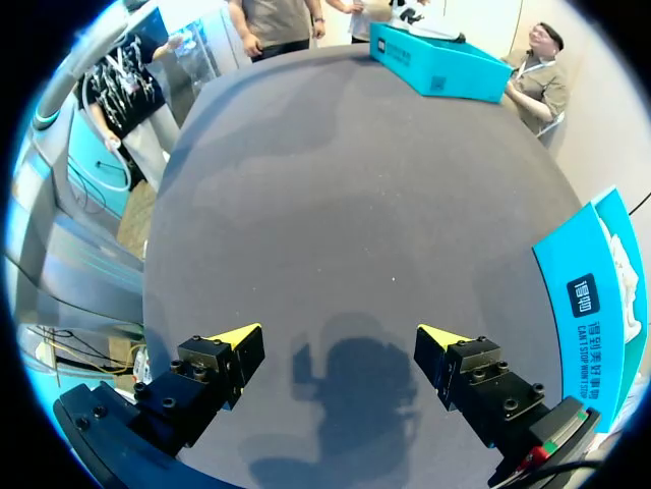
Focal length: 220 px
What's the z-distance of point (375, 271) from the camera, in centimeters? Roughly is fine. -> ~25 centimeters.
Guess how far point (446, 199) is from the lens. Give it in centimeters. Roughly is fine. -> ~28 centimeters.
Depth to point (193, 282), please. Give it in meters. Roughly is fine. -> ~0.25 meters.
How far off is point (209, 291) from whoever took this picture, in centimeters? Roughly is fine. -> ~25 centimeters.
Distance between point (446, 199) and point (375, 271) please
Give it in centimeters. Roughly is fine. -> ~15 centimeters.
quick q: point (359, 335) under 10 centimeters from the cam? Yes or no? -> No.
